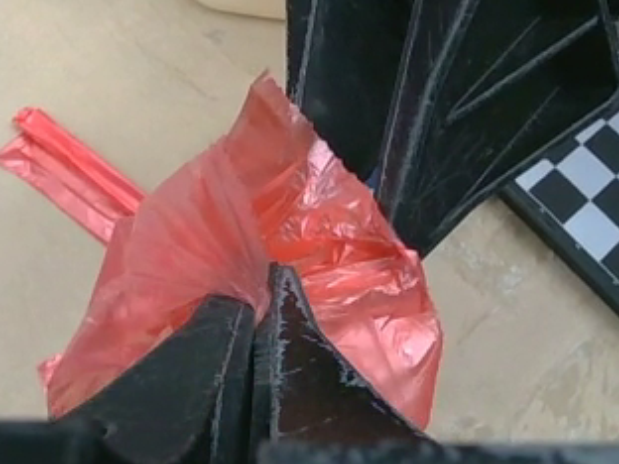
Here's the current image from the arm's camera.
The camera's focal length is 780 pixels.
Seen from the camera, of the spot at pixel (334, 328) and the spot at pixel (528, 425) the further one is the spot at pixel (528, 425).
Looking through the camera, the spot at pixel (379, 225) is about 166 millimeters away.
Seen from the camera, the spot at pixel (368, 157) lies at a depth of 209 millimeters.
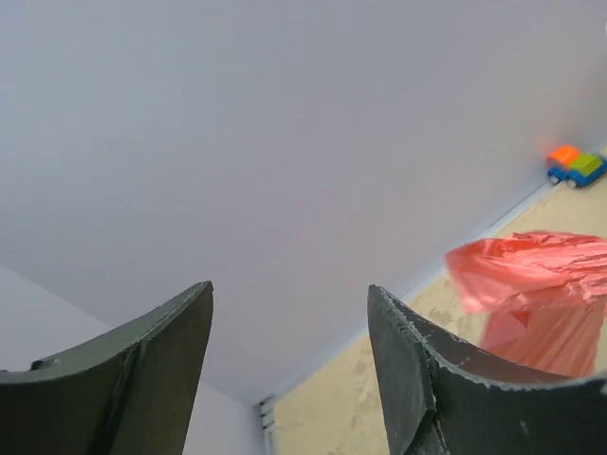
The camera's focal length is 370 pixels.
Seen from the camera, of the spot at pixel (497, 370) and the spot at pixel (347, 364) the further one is the spot at pixel (347, 364).
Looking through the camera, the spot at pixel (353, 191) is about 642 millimeters away.
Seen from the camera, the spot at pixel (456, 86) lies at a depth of 593 millimeters.
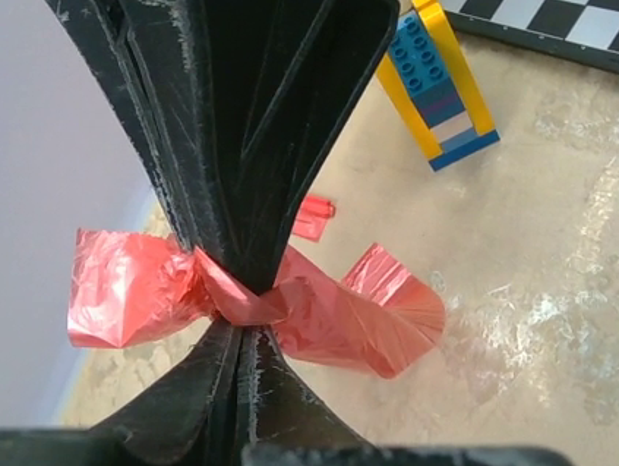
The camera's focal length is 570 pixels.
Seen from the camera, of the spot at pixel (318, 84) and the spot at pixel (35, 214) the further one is the spot at pixel (35, 214).
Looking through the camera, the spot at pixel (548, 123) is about 506 millimeters away.
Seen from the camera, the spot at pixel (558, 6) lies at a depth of 516 millimeters.
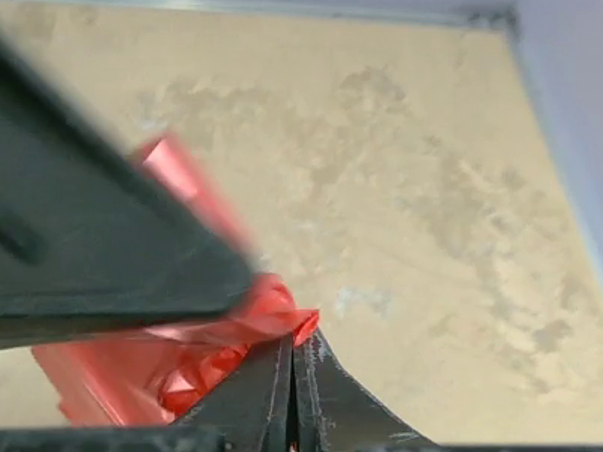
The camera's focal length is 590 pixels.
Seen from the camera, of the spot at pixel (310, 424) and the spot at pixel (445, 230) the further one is the spot at pixel (445, 230).
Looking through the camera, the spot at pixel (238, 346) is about 130 millimeters away.
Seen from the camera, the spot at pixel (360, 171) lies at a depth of 610 millimeters.
